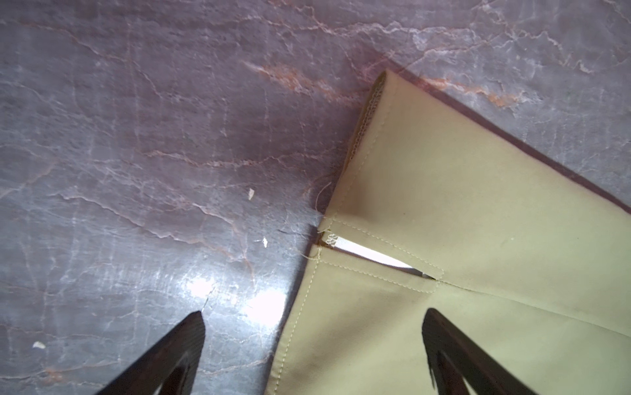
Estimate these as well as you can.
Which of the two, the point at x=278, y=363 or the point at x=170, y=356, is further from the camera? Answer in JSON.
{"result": "point at x=278, y=363"}

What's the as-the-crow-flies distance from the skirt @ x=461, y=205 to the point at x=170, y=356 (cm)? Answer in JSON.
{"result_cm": 15.4}

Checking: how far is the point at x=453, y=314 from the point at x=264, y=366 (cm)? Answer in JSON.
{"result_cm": 13.4}

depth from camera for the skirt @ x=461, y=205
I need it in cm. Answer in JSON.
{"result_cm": 13.2}

